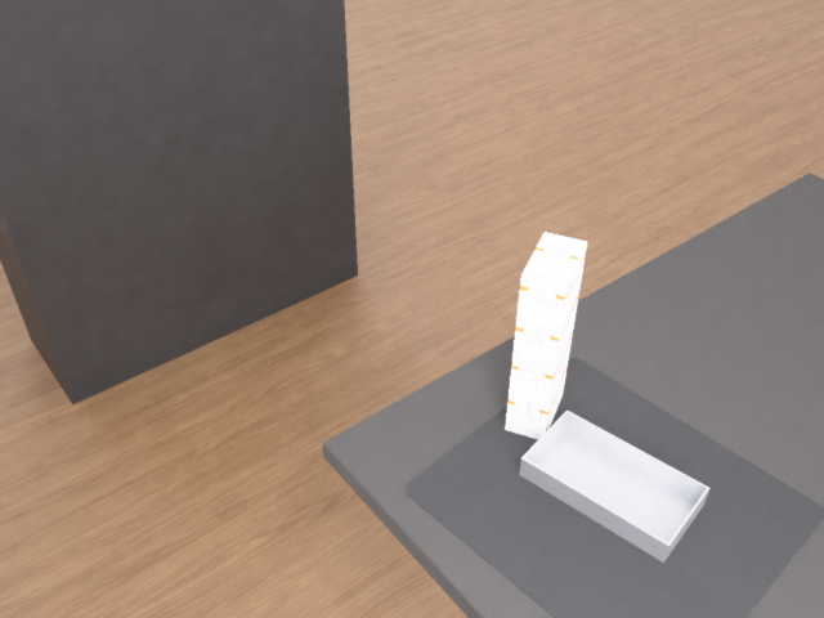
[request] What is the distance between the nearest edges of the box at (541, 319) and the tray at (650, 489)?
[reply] 0.5cm
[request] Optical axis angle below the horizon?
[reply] 40 degrees
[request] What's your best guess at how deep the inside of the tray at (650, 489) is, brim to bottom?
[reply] 2.5cm
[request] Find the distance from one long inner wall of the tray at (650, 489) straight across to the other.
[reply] 8.4cm
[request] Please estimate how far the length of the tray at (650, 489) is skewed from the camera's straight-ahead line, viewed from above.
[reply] 50 degrees
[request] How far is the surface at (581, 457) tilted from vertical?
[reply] 90 degrees
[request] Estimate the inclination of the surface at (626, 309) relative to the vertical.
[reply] 90 degrees
